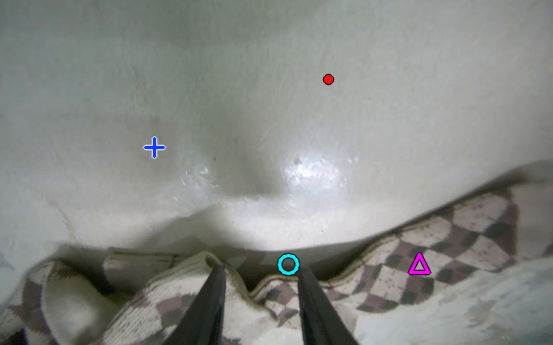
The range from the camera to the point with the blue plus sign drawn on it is 8.8 cm.
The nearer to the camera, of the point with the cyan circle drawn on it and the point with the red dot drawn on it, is the point with the red dot drawn on it.
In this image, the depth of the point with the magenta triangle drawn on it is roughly 13.8 cm.
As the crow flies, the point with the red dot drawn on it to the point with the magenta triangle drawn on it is 14.2 cm.
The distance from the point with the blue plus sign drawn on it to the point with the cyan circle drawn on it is 10.4 cm.
